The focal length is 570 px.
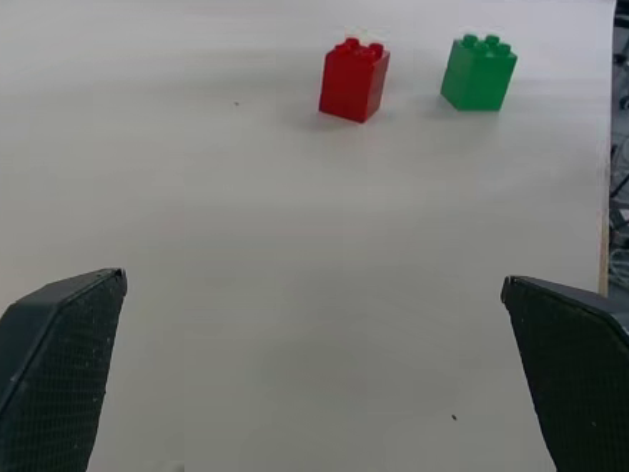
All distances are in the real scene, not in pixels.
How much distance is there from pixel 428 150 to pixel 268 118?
0.321 ft

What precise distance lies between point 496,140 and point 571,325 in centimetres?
28.3

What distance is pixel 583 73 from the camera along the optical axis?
1.513 feet

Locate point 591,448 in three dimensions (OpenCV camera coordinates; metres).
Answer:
(0.037, 0.028, 0.076)

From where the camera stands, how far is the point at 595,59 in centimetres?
49.6

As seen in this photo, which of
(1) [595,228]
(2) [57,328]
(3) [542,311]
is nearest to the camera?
(2) [57,328]

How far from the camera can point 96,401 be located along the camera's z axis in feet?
0.270

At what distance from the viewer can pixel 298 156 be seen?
1.013 ft

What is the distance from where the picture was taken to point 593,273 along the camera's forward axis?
0.247 metres

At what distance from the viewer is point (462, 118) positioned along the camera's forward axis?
370 millimetres

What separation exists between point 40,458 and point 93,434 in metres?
0.018

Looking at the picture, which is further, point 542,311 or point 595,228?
point 595,228

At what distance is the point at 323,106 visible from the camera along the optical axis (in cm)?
35.7

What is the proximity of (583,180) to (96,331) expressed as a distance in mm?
295

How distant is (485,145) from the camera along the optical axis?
0.341 metres

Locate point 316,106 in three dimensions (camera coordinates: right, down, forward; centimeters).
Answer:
(0.1, -8.3, 36.7)

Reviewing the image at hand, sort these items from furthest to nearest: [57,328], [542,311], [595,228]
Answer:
[595,228], [542,311], [57,328]

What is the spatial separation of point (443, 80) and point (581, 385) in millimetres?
348

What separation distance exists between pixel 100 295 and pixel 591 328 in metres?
0.072

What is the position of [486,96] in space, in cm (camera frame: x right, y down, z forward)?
(11.2, -9.1, 37.9)

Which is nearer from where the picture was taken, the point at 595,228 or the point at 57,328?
the point at 57,328

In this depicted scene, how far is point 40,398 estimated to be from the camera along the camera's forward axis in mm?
63
